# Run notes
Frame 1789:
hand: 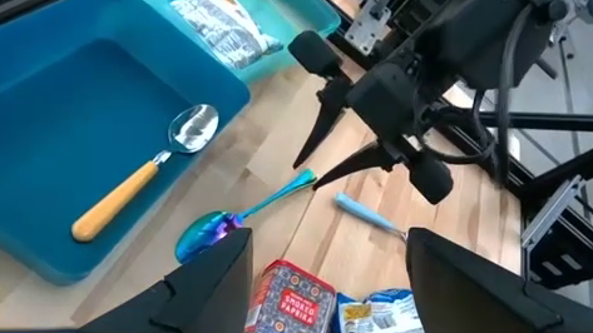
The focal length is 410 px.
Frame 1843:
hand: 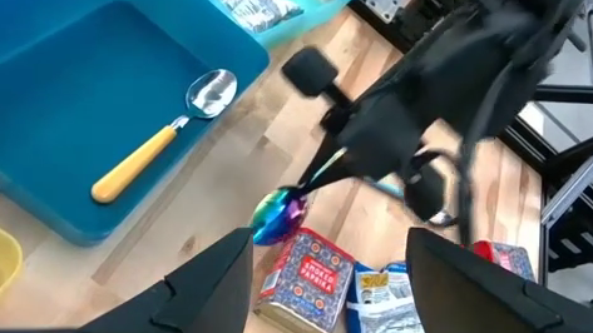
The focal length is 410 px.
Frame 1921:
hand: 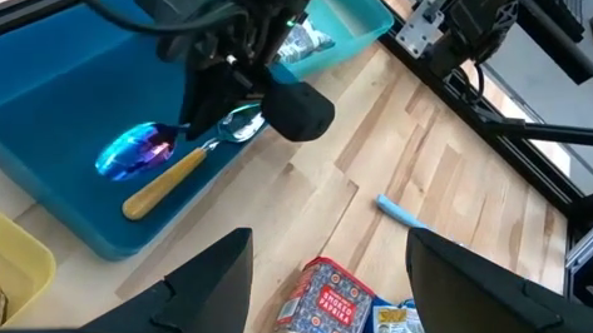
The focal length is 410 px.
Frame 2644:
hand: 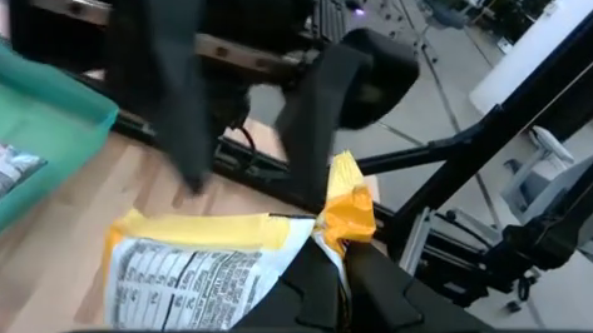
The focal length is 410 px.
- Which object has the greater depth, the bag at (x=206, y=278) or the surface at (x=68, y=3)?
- the surface at (x=68, y=3)
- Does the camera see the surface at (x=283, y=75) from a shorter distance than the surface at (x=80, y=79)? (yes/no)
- yes
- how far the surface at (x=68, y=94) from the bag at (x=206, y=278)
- 54.1 cm
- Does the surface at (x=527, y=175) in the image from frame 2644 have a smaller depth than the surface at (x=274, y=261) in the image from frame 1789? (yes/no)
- no
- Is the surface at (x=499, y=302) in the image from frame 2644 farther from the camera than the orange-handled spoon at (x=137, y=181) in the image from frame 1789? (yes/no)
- yes
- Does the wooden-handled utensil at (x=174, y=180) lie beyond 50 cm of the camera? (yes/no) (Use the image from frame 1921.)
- no
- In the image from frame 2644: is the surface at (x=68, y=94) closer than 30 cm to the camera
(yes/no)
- no
